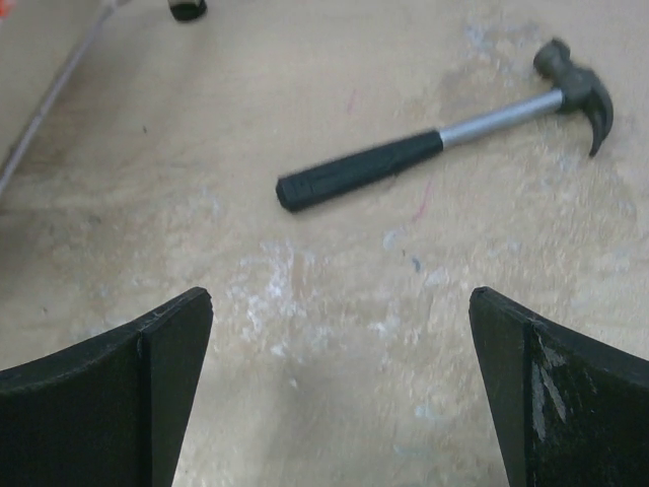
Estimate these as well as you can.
**Distance from camera to pixel x=100, y=268: does it exceed 10 cm? Write 1 for yes and 0 for no.**
1

**Would pixel x=207, y=225 be more than 10 cm from the camera in this shot? Write 1 for yes and 0 for no.**
1

**In this picture, how far from the camera is pixel x=278, y=203? Round it.**
approximately 22 cm

**Please tell me the depth of pixel x=385, y=240 as seen from the camera. Round it.**
approximately 20 cm

**Tell me how far it is between pixel x=150, y=125 and pixel x=412, y=150. Round it.**
approximately 15 cm

**I need to know if pixel x=103, y=165 is closer than 13 cm to the camera. Write 1 for yes and 0 for no.**
0

**Less than 10 cm from the camera: is that where pixel x=412, y=150 is? Write 1 for yes and 0 for no.**
0

**How far away does pixel x=150, y=125 sit from the point where this was shot? Round it.**
approximately 25 cm

